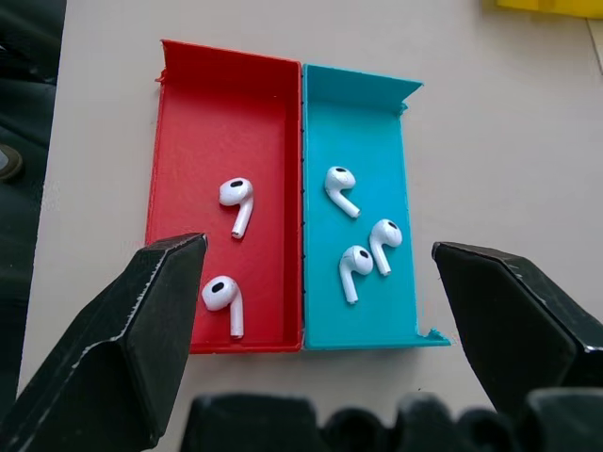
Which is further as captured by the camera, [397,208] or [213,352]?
[397,208]

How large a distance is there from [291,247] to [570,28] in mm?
314

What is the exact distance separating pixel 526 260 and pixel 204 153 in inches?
6.59

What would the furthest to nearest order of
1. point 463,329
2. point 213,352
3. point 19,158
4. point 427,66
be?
point 19,158
point 427,66
point 213,352
point 463,329

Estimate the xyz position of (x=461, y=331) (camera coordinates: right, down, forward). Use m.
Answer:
(0.041, 0.026, 0.091)

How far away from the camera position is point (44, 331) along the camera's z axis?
0.17m

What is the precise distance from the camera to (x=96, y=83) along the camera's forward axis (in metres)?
0.20

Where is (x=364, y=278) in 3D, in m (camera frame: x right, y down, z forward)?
(0.037, 0.029, 0.205)

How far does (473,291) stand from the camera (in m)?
0.08

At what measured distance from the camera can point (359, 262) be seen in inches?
7.71

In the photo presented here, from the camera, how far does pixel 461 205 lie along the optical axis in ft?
0.77

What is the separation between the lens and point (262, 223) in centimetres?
20.0

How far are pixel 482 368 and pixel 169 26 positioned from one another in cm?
23.6

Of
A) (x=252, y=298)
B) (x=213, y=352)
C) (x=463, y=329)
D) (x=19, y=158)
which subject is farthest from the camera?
(x=19, y=158)

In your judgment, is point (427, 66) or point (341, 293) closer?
point (341, 293)

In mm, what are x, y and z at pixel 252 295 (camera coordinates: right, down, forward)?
(-22, 35, 188)

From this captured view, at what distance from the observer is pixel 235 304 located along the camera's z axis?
180mm

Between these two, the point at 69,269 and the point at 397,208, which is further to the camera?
the point at 397,208

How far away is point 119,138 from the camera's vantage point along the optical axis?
0.20 metres

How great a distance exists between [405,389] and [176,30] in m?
0.24

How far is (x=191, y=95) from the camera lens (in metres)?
0.21

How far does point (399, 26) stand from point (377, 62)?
0.04 meters

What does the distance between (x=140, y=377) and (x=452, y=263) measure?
0.07 meters
